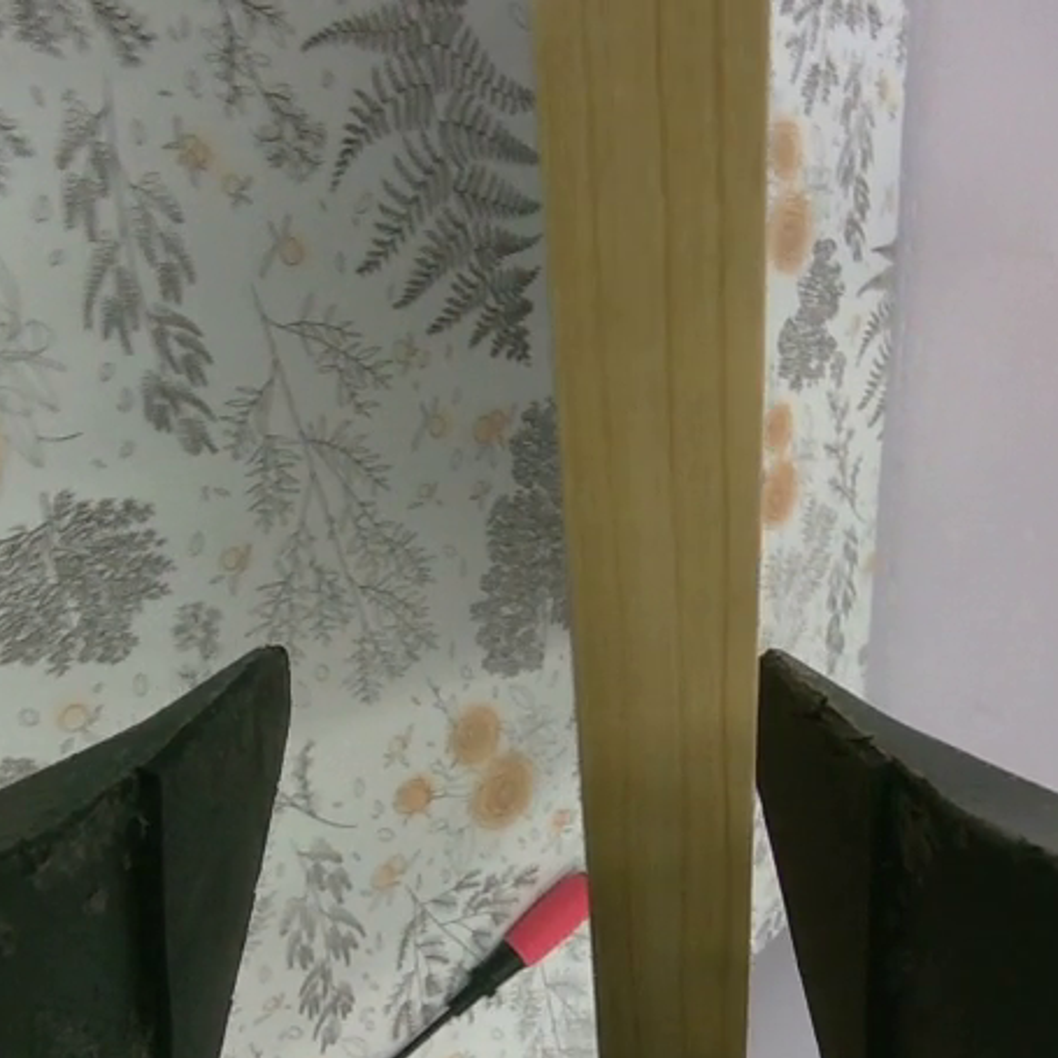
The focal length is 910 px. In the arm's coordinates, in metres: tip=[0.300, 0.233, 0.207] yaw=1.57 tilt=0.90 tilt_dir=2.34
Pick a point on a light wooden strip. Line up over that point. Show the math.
Light wooden strip: pixel (649, 82)
Spot straight below the gripper: (106, 482)
Gap right in the image ≈ -0.022 m (measured parallel to the ground, though from here the point appears right of the landing spot)
Gap up in the image ≈ 0.078 m
Image right, in the arm's axes = (cos(yaw), sin(yaw)) = (cos(1.57), sin(1.57)) = (0.001, 1.000)
Image up, in the arm's axes = (-sin(yaw), cos(yaw)) = (-1.000, 0.001)
Move = gap right * image right + gap up * image up = -0.022 * (0.001, 1.000) + 0.078 * (-1.000, 0.001) = (-0.078, -0.022) m
New position = tip + move = (0.300, 0.233) + (-0.078, -0.022) = (0.222, 0.211) m
Length of the move = sqrt((-0.078)^2 + (-0.022)^2) = 0.081 m
Lined up already (within 0.02 m)? 0.081 >= 0.02, so no
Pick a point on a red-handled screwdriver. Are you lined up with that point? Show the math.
Red-handled screwdriver: pixel (561, 912)
Spot straight below the gripper: (106, 482)
Gap right in the image ≈ 0.193 m
Gap up in the image ≈ -0.262 m
Image right, in the arm's axes = (cos(yaw), sin(yaw)) = (cos(1.57), sin(1.57)) = (0.001, 1.000)
Image up, in the arm's axes = (-sin(yaw), cos(yaw)) = (-1.000, 0.001)
Move = gap right * image right + gap up * image up = 0.193 * (0.001, 1.000) + (-0.262) * (-1.000, 0.001) = (0.262, 0.193) m
New position = tip + move = (0.300, 0.233) + (0.262, 0.193) = (0.562, 0.426) m
Length of the move = sqrt(0.262^2 + 0.193^2) = 0.325 m
Lined up (within 0.02 m)? 0.325 >= 0.02, so no
